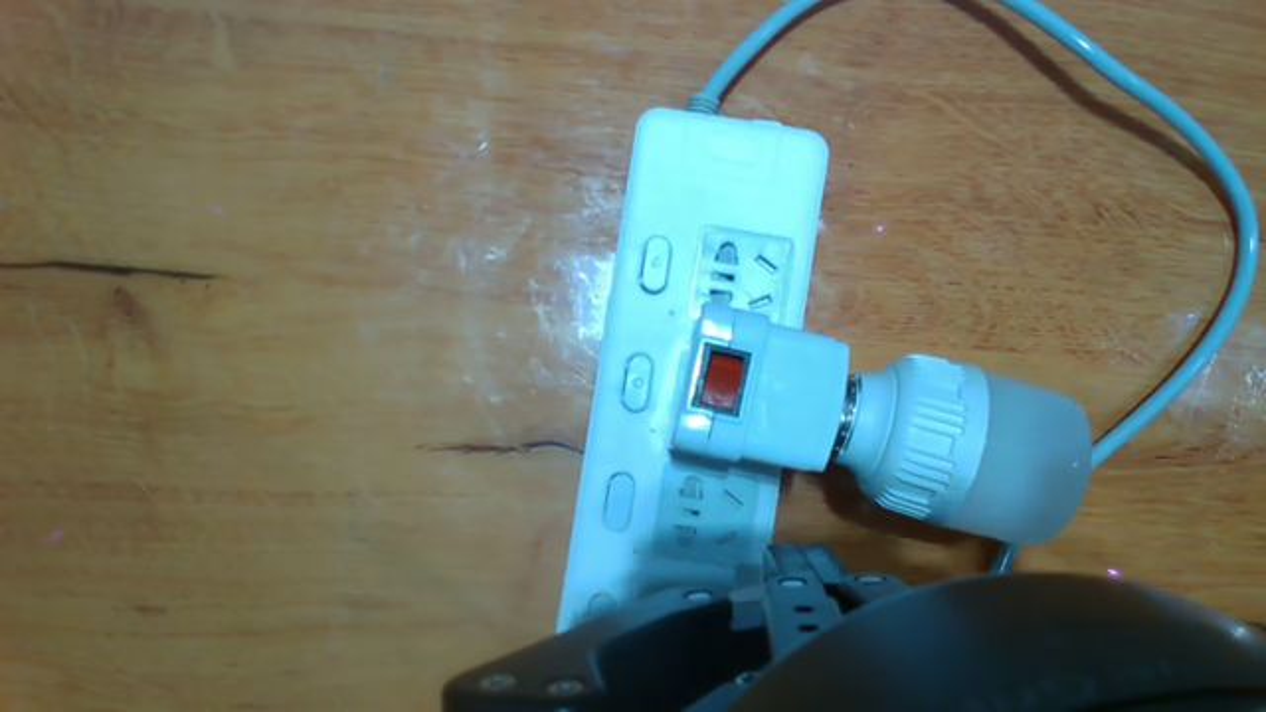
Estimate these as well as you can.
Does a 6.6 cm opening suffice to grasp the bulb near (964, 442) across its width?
yep

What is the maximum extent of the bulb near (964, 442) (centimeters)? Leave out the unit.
7.1

